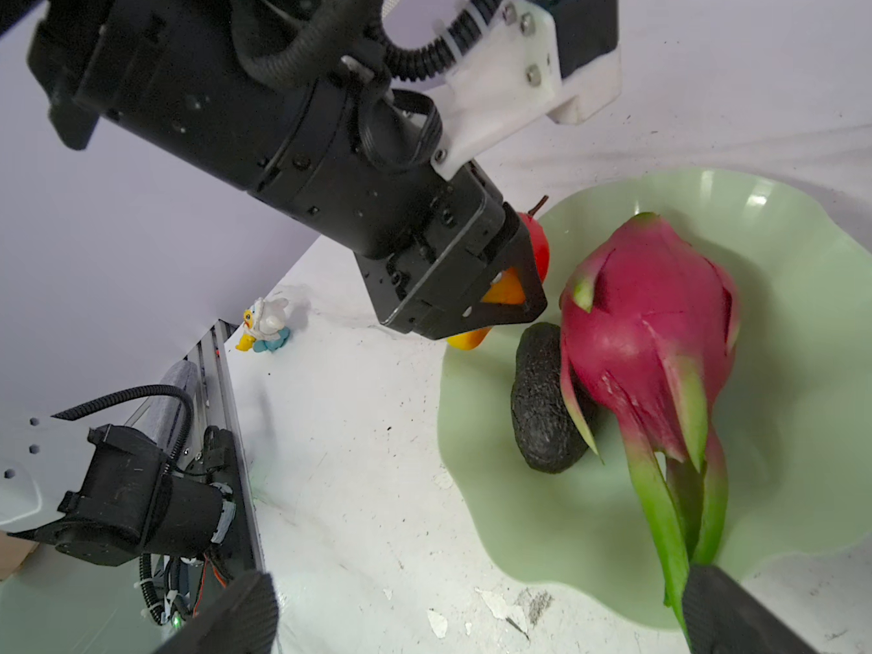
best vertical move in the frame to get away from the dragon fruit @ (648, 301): down
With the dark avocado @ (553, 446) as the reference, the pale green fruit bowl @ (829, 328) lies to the right in the picture.
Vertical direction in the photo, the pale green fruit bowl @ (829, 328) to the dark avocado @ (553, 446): down.
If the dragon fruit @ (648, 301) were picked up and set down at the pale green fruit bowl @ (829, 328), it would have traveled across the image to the right.
